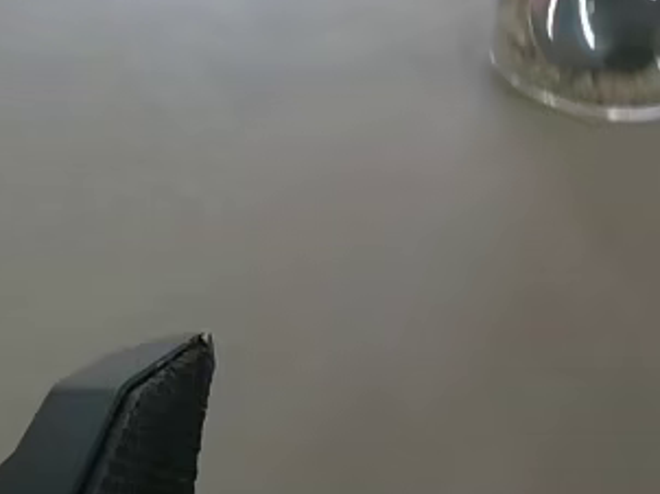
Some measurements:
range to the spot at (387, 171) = 8.0 inches
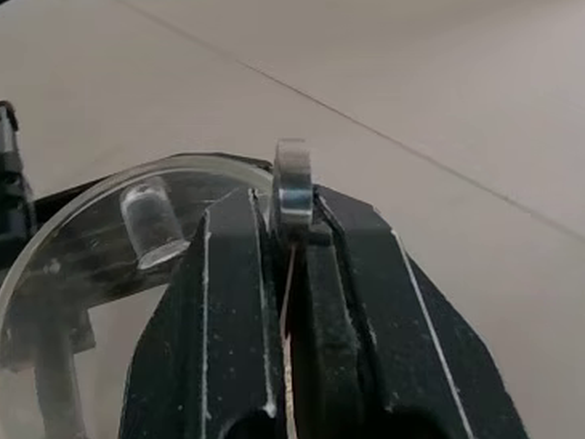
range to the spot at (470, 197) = 10.4 inches
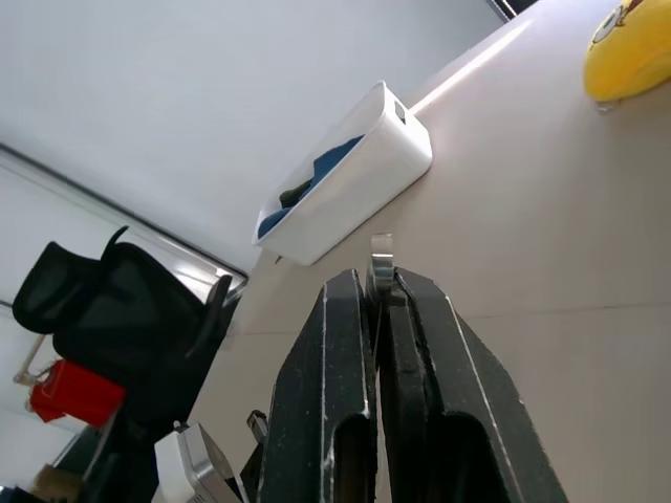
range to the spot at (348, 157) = 17.6 inches
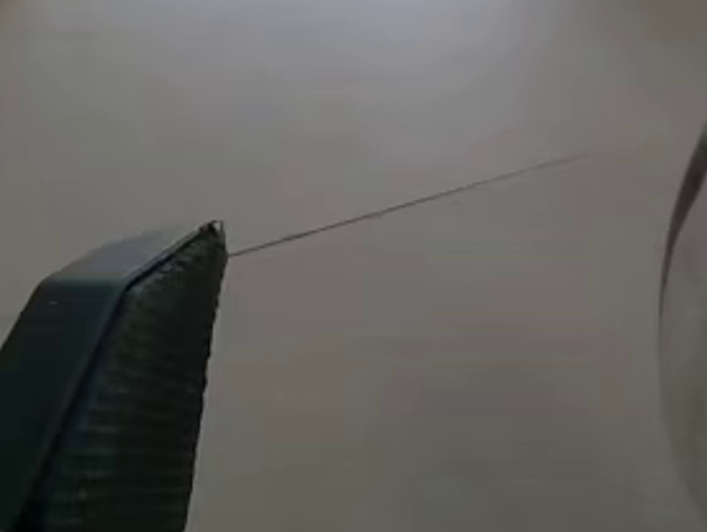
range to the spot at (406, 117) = 9.3 inches
